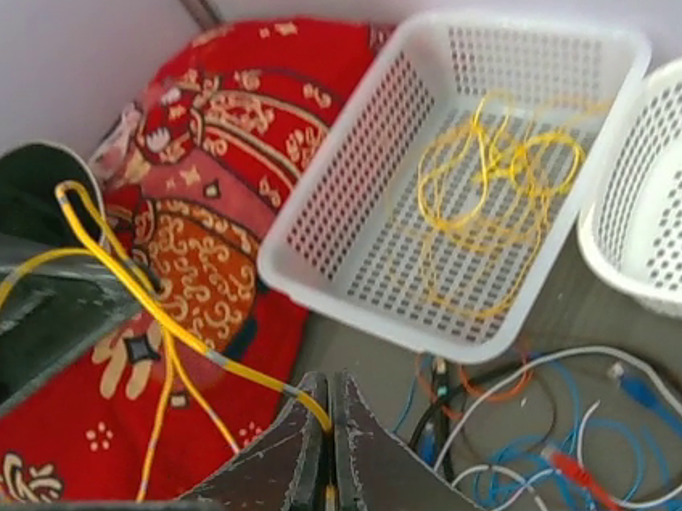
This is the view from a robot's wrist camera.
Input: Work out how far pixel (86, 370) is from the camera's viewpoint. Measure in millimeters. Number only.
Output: 563
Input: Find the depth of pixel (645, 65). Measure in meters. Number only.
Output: 0.548
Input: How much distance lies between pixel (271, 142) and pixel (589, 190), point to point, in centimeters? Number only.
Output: 29.7
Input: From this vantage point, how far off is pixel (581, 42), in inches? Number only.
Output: 23.7
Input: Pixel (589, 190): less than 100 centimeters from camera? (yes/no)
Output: Yes.
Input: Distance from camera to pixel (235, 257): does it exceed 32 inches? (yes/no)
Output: No.
